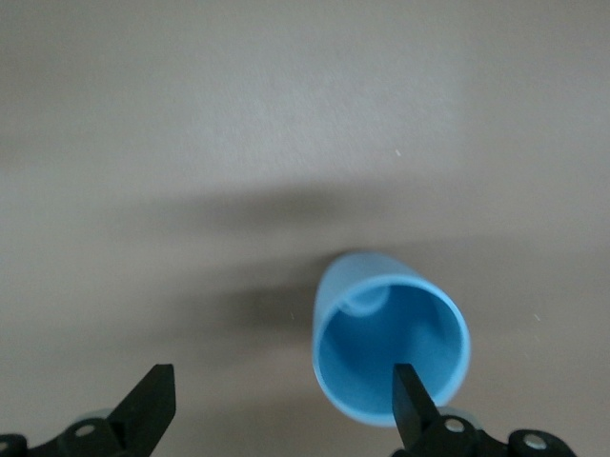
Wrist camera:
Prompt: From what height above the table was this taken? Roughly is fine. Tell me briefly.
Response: It's 0.27 metres up.

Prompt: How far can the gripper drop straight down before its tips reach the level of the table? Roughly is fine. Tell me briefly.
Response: I'd estimate 0.12 metres.

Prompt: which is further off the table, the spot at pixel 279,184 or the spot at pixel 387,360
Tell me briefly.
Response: The spot at pixel 387,360 is higher.

